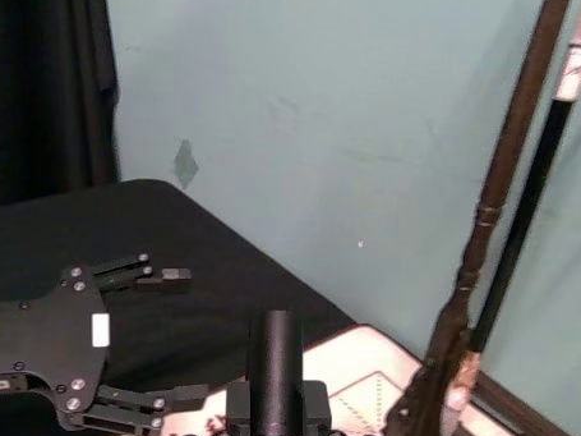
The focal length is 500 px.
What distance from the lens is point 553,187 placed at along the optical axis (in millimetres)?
345

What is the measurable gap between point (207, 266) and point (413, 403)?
31.0 cm

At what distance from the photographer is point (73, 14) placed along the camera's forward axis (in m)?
0.759

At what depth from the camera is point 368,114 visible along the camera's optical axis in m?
0.454

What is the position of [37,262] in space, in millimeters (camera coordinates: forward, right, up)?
(542, -284, -50)

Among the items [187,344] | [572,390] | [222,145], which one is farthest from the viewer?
[222,145]

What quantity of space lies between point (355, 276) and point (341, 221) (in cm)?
5.7

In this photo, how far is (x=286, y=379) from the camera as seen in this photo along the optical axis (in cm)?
16.1

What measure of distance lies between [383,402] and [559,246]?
0.177m

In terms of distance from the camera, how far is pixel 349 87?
46.4 cm

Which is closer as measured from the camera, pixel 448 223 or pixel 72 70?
pixel 448 223

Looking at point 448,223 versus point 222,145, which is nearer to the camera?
point 448,223

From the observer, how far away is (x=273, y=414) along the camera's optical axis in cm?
15.5

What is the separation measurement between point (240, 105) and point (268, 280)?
8.18 inches

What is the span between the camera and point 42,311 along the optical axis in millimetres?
257

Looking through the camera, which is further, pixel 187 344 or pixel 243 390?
pixel 187 344

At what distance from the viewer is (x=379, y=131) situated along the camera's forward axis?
44.7cm

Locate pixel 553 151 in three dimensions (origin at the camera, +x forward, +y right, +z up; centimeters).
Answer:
(22.0, 11.0, 2.8)

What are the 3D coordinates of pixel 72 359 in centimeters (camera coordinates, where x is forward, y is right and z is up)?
(24.6, -11.1, -7.2)

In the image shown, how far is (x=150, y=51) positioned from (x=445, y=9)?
486 mm

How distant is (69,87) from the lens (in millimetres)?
788

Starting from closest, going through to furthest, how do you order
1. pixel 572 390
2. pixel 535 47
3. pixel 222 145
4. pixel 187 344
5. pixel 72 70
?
pixel 535 47
pixel 572 390
pixel 187 344
pixel 222 145
pixel 72 70

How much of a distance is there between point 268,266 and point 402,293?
172 mm
